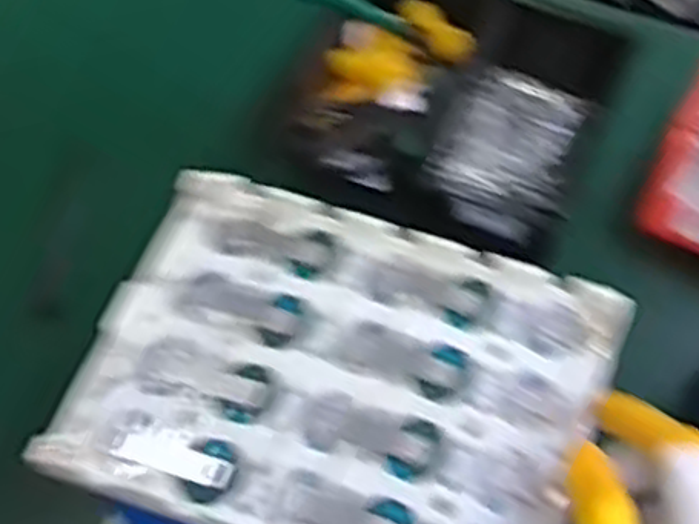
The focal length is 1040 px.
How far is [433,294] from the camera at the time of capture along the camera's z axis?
54.2 centimetres

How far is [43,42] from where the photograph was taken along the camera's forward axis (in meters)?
0.951

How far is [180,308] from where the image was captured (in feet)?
1.786

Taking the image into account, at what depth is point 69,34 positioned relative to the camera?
950 mm

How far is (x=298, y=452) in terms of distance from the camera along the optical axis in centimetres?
49.5

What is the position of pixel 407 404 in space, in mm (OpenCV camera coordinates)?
(28, 69, 504)

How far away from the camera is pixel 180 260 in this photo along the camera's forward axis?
1.838 ft

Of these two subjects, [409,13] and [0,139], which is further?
[0,139]

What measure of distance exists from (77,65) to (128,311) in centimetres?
48.6

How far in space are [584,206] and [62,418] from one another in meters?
0.437

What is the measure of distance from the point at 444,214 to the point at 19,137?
1.431 feet

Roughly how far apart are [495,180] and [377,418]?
0.322 meters

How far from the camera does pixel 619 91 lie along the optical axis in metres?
0.786

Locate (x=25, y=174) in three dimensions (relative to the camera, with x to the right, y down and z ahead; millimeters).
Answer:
(-289, -78, 954)

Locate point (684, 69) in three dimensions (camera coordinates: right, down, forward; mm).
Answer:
(242, -139, 748)

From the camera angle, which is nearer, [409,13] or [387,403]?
[387,403]

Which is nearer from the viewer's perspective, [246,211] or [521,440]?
[521,440]

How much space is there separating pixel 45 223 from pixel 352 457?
0.548 meters

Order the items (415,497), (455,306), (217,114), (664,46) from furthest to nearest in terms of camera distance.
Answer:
(217,114)
(664,46)
(455,306)
(415,497)

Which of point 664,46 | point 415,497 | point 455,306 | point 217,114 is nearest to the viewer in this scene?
point 415,497

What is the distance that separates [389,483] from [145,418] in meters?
0.123

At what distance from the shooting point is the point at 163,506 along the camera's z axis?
18.46 inches

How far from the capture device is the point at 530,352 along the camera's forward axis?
0.526 meters
